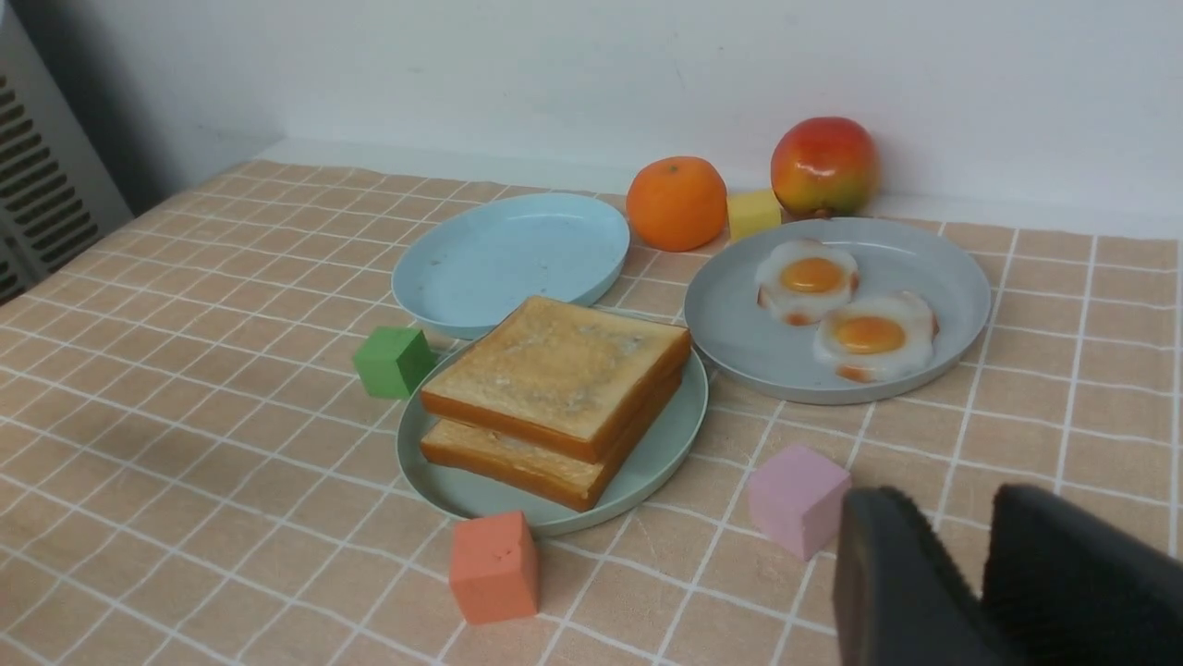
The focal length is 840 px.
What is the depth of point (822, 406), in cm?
48.9
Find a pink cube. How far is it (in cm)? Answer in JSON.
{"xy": [796, 499], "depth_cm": 39.3}
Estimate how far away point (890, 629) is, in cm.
8.3
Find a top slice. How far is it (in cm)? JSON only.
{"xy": [554, 369], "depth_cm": 48.8}
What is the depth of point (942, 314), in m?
0.53
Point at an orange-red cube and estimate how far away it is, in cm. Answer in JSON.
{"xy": [493, 565], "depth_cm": 39.7}
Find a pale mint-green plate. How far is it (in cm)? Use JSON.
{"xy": [668, 433], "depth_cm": 48.8}
